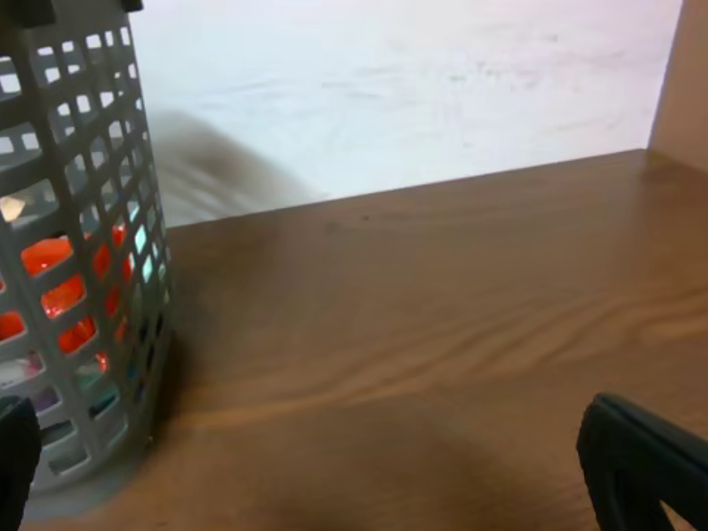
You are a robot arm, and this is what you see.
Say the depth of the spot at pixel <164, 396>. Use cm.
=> 34.6 centimeters
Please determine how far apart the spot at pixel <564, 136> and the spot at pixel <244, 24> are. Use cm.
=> 43.5 centimeters
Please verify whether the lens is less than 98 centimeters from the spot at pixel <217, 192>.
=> Yes
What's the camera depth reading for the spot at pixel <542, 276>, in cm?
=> 44.2 centimeters
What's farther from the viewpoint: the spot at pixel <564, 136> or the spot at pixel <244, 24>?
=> The spot at pixel <564, 136>
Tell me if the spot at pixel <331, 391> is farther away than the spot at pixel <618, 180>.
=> No
